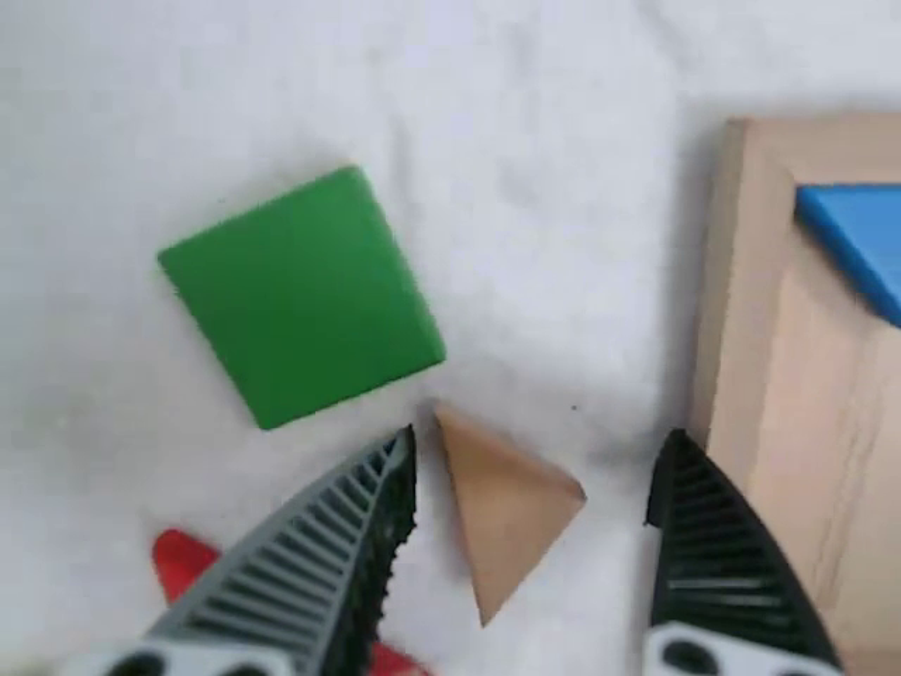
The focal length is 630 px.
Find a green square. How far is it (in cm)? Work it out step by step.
Position in the image: (301, 293)
Edges: (257, 206), (346, 399)
Span in pixels = √((346 − 257)² + (399 − 206)²) = 213 px
True span ≈ 3.5 cm
Depth = focal length × true span ÷ span in pixels = 630 × 3.5 ÷ 213 = 10.4 cm
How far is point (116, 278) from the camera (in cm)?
11.1
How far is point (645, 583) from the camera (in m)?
0.134
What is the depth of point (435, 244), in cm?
11.0
